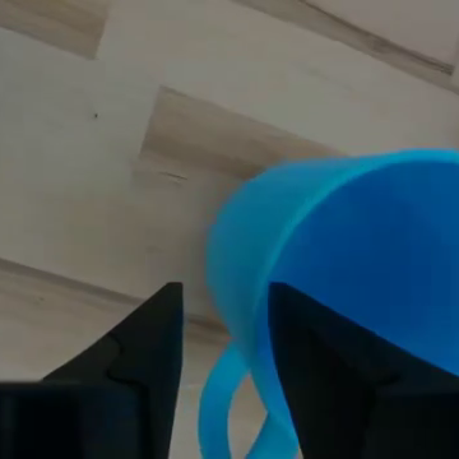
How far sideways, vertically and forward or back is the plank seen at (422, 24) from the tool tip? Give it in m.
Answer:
0.096 m right / 0.082 m up / 0.112 m forward
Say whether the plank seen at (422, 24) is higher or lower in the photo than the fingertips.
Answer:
higher
